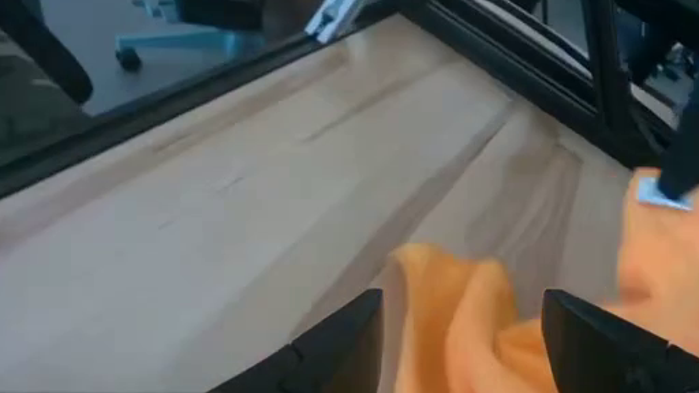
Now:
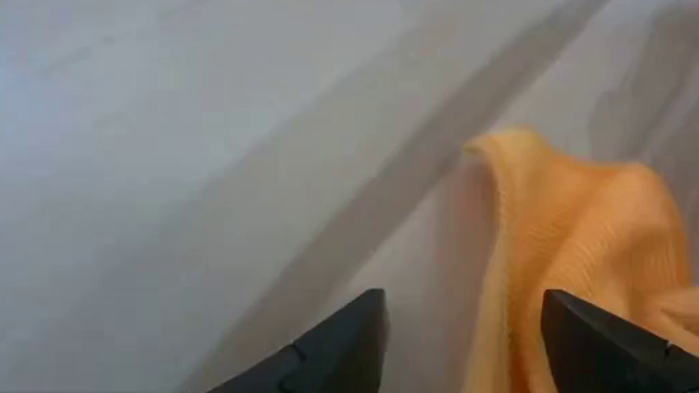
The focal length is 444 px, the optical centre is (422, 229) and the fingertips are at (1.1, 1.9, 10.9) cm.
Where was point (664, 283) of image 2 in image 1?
[511, 322]
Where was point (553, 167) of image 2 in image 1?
[441, 262]
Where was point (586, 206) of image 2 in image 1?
[463, 286]
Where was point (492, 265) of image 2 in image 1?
[405, 329]
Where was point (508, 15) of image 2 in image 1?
[413, 173]
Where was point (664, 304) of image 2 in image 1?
[507, 336]
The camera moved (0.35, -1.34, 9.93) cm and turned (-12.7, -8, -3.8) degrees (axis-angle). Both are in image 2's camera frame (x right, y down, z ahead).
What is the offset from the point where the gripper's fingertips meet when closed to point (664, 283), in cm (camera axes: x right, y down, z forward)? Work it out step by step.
Match in image 1: (511, 322)
Lens distortion: small
With the camera's turn undone = (511, 322) rotated by (12.7, 8, 3.8) degrees = (572, 232)
Disparity in x = 572 - 664 = -92 px
Pixels from centre = 572 - 422 = 150 px
Depth = (focal length · move right - pixels from centre · move ahead) / disparity = (444 · 0.35 - 150 · 9.93) / (-92) = (155.4 - 1489.5) / (-92) = -1334.1 / (-92) = 14.5 cm
Right of the camera = (x - centre x) · depth / focal length = (664 - 422) · 14.5 / 444 = 7.9 cm
Down from the camera = (y - centre y) · depth / focal length = (283 - 229) · 14.5 / 444 = 1.8 cm
Offset = (right, down, depth) - fingertips = (7.9, 1.8, 14.5) - (1.1, 1.9, 10.9) = (6.8, -0.1, 3.6) cm
Between the fingers? no
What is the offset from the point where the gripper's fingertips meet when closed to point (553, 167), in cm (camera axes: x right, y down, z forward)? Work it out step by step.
Match in image 1: (441, 262)
Lens distortion: small
With the camera's turn undone = (441, 262) rotated by (12.7, 8, 3.8) degrees = (506, 166)
Disparity in x = 506 - 553 = -47 px
Pixels from centre = 506 - 422 = 84 px
Depth = (focal length · move right - pixels from centre · move ahead) / disparity = (444 · 0.35 - 84 · 9.93) / (-47) = (155.4 - 834.12) / (-47) = -678.72 / (-47) = 14.4 cm
Right of the camera = (x - centre x) · depth / focal length = (553 - 422) · 14.4 / 444 = 4.2 cm
Down from the camera = (y - centre y) · depth / focal length = (167 - 229) · 14.4 / 444 = -2.0 cm
Offset = (right, down, depth) - fingertips = (4.2, -2.0, 14.4) - (1.1, 1.9, 10.9) = (3.1, -3.9, 3.5) cm
Between the fingers? no
